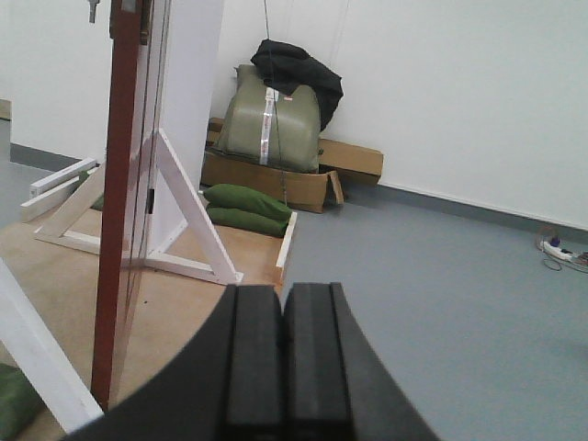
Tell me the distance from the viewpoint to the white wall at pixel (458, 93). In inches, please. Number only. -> 119.7
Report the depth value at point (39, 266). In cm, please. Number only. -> 170.5
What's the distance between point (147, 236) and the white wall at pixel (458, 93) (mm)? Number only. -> 2284
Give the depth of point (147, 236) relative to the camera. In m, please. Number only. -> 1.761
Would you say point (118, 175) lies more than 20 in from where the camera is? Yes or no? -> Yes.
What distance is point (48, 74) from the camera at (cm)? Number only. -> 276.7
